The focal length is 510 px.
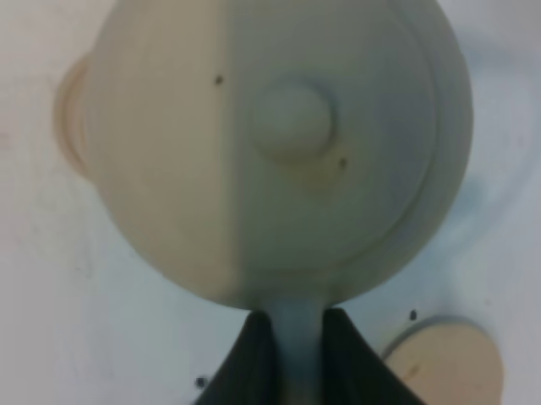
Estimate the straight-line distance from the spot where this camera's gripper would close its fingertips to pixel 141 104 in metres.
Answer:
0.08

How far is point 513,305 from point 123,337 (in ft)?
0.89

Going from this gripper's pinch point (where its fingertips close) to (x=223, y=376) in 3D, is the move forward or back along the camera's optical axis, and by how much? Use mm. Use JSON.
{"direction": "back", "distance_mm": 31}

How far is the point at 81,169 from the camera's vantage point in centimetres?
26.0

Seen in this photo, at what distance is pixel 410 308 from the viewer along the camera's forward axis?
34.6 cm

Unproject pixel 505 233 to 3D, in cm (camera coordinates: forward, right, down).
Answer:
(36.4, 16.3, 2.1)

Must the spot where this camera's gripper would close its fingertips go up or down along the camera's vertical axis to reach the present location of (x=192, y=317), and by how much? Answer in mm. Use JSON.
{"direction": "down", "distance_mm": 36}

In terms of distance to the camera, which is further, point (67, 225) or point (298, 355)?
point (67, 225)

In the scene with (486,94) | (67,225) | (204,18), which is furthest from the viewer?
(486,94)

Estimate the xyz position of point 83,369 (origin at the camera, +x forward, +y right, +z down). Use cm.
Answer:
(27.9, -10.1, 9.0)

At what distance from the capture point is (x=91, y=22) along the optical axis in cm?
25.0

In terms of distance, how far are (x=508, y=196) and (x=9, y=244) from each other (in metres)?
0.31

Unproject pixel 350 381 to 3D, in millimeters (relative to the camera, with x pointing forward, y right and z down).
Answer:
(85, 13, 29)

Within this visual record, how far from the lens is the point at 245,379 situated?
8.7cm

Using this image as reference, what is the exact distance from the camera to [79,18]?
0.25 metres

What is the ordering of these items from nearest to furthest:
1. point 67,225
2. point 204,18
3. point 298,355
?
1. point 298,355
2. point 204,18
3. point 67,225

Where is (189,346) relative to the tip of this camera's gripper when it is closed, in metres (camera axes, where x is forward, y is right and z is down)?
(0.178, -0.050, 0.053)

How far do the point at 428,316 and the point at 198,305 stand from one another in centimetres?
16.0

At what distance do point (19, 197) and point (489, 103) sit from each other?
0.943ft

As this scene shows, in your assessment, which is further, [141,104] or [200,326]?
[200,326]

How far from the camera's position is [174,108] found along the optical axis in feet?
0.50

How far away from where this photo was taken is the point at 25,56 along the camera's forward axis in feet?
0.80

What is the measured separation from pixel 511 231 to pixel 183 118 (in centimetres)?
29.2

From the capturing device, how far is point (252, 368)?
0.296ft

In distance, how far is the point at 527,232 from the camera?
0.37m
